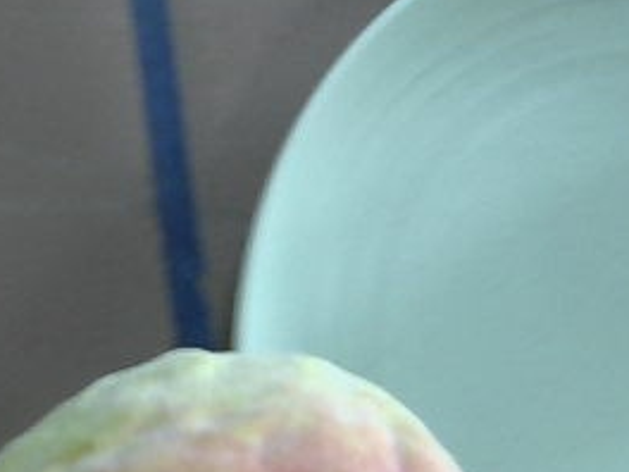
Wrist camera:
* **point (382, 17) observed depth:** 0.27 m
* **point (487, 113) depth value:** 0.30 m
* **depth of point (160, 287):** 0.28 m
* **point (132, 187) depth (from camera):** 0.28 m
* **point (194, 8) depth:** 0.29 m
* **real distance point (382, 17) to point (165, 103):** 0.06 m
